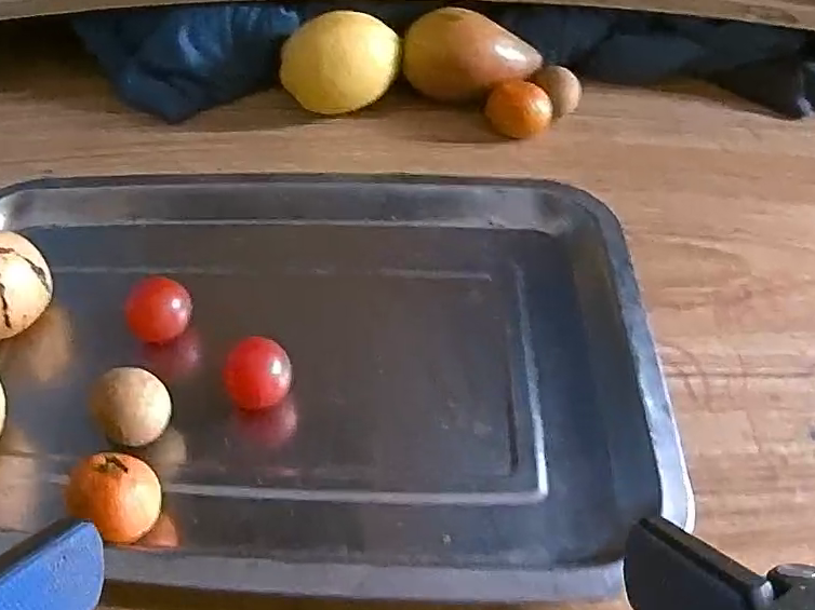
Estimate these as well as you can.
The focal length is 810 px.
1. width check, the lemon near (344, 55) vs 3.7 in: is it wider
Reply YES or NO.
NO
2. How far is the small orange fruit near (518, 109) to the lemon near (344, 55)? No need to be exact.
9 cm
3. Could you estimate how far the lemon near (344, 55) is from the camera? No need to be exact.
39 cm
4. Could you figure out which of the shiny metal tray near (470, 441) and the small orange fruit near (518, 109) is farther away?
the small orange fruit
